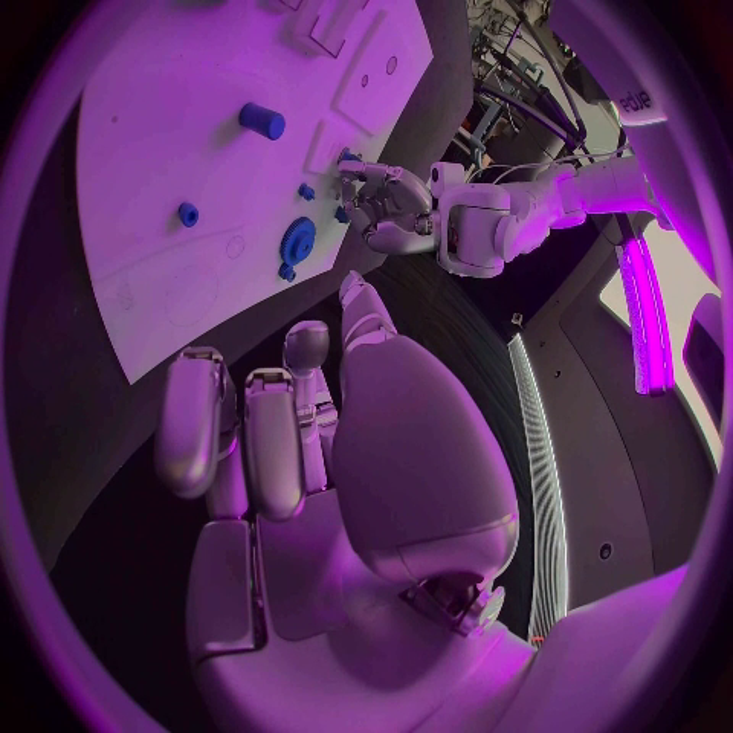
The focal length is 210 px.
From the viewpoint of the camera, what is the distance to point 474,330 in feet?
6.757

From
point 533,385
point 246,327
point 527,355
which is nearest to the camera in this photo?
point 246,327

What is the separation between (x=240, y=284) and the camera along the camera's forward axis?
0.732ft

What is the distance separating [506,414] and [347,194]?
77.68 inches

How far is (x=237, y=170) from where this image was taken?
0.401 ft

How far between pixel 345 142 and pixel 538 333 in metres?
3.141

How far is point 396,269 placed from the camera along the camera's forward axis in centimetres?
177.4

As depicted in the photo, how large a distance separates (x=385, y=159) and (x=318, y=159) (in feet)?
0.631

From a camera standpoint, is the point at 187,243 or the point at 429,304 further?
the point at 429,304

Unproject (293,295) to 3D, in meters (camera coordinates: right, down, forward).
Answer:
(-0.123, -0.106, 0.366)

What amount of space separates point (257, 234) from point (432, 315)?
1.691 metres

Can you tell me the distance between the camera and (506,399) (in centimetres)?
171.6

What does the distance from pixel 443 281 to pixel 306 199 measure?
7.886ft

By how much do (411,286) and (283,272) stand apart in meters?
1.656

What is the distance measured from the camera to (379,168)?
0.199 meters

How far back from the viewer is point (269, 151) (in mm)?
138

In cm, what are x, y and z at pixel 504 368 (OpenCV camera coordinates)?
(168.3, 2.2, 205.0)

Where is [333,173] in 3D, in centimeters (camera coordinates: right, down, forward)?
(-3.4, -20.3, 22.4)

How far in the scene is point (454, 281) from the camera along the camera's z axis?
248.9 cm

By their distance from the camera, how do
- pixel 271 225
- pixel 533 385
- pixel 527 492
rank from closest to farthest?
pixel 271 225, pixel 527 492, pixel 533 385

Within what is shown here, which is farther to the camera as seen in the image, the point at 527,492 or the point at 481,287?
the point at 481,287

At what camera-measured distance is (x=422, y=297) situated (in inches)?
69.51

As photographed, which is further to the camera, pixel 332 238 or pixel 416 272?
pixel 416 272
